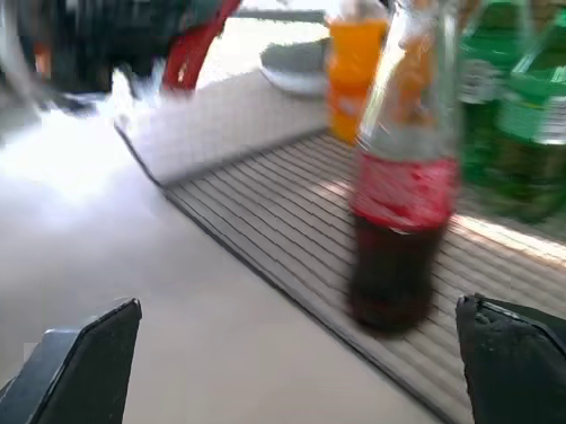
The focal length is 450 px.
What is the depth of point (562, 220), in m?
0.336
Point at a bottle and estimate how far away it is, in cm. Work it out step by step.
Pixel: (401, 205)
Opposite edges: (357, 161), (457, 171)
Apparent span = √((457 - 357)² + (171 - 161)²) = 100 px
True span ≈ 4.7 cm
Distance = focal length × true span / apparent span = 450 × 4.7 / 100 = 21.1 cm
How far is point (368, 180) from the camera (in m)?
0.223
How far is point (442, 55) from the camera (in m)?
0.191
